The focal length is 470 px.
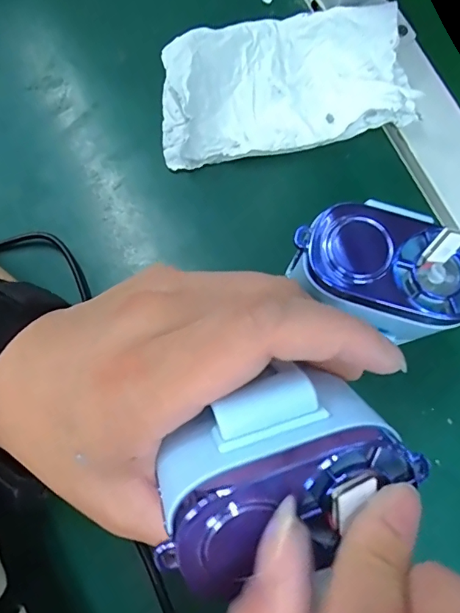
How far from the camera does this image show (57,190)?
259mm

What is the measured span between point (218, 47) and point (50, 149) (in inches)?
4.29

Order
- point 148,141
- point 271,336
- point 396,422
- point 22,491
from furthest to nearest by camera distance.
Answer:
1. point 148,141
2. point 396,422
3. point 22,491
4. point 271,336

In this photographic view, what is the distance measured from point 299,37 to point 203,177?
0.333ft

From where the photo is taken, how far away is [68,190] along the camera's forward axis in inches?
10.23

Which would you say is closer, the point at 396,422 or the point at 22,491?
the point at 22,491

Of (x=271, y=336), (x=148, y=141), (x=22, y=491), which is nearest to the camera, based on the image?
(x=271, y=336)

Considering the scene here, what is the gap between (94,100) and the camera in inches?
10.86

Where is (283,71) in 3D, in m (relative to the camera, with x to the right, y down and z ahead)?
(0.031, -0.135, 0.272)

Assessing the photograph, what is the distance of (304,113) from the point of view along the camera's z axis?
267 mm

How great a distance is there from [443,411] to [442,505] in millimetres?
46

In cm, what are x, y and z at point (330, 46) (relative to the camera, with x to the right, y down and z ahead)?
(5.8, -15.1, 27.3)

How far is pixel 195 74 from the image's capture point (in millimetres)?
254

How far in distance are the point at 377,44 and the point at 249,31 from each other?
0.072 metres

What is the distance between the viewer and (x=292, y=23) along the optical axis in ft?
0.910

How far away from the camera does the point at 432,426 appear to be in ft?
0.792

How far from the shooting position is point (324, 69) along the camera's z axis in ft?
0.904

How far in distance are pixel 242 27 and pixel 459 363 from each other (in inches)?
8.68

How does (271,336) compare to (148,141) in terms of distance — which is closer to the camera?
(271,336)

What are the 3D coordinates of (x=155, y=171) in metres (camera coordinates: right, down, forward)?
(-0.042, -0.076, 0.266)

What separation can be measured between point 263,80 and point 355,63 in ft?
0.175

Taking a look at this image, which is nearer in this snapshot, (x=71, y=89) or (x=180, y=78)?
(x=180, y=78)

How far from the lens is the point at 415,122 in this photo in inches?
10.55
